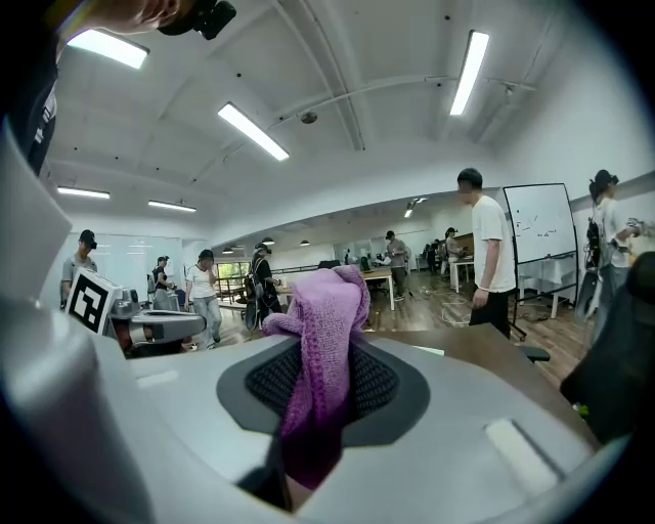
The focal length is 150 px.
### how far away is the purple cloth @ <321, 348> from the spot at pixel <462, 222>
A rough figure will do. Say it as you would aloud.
five hundred twenty-six centimetres

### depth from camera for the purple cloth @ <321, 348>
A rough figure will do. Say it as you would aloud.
nine centimetres

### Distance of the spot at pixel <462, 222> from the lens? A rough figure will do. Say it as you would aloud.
three hundred fifty-five centimetres

